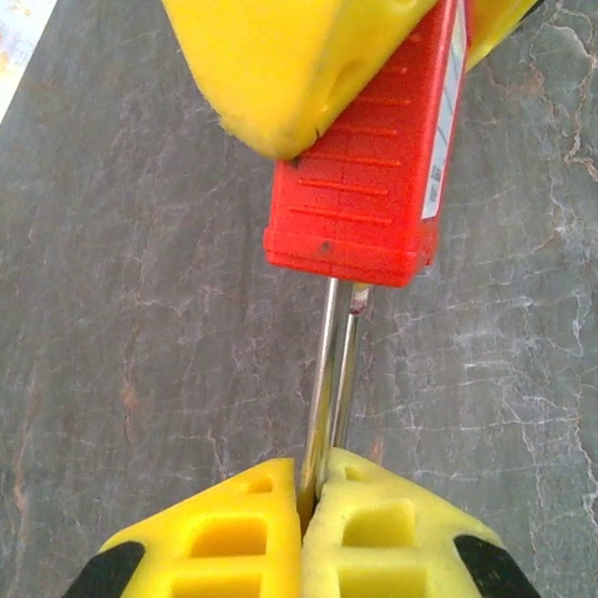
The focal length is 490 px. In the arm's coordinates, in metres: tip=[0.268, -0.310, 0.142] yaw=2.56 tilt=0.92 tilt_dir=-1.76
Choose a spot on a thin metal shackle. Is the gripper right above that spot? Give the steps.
Thin metal shackle: pixel (332, 374)
Where the gripper would land: (460, 485)
Offset right in the image ~ 0.015 m (measured parallel to the ground, though from here the point appears left of the landing spot)
Offset up in the image ~ 0.015 m
Image right, in the arm's axes = (cos(yaw), sin(yaw)) = (cos(2.56), sin(2.56)) = (-0.836, 0.549)
Image up, in the arm's axes = (-sin(yaw), cos(yaw)) = (-0.549, -0.836)
Move = offset right * image right + offset up * image up = 0.015 * (-0.836, 0.549) + 0.015 * (-0.549, -0.836) = (-0.021, -0.004) m
Goal = tip + move = (0.268, -0.310) + (-0.021, -0.004) = (0.247, -0.314) m
Length of the move = sqrt((-0.021)**2 + (-0.004)**2) = 0.021 m
Lined up (within 0.02 m)? 0.021 >= 0.02, so no
